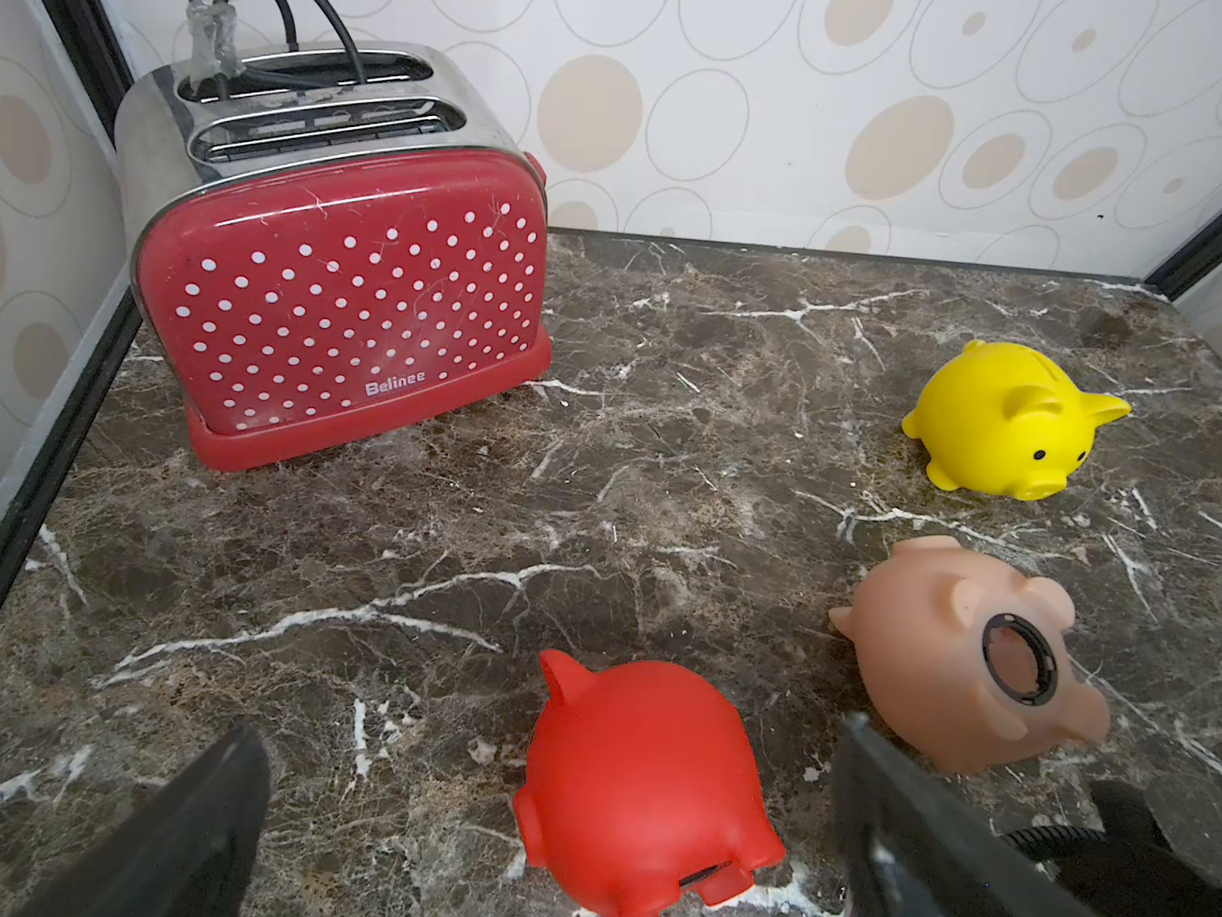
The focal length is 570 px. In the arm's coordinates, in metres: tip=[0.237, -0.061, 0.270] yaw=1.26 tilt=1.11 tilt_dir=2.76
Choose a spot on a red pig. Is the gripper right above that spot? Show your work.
Red pig: pixel (639, 778)
Where the gripper would land: (485, 852)
Gap right in the image ≈ 0.063 m
Gap up in the image ≈ 0.021 m
Image right, in the arm's axes = (cos(yaw), sin(yaw)) = (cos(1.26), sin(1.26)) = (0.306, 0.952)
Image up, in the arm's axes = (-sin(yaw), cos(yaw)) = (-0.952, 0.306)
Move = gap right · image right + gap up · image up = 0.063 · (0.306, 0.952) + 0.021 · (-0.952, 0.306) = (-0.001, 0.066) m
New position = tip + move = (0.237, -0.061) + (-0.001, 0.066) = (0.236, 0.005) m
Distance to move = √((-0.001)² + 0.066²) = 0.066 m
Lined up (within 0.02 m)? 0.066 ≥ 0.02, so no
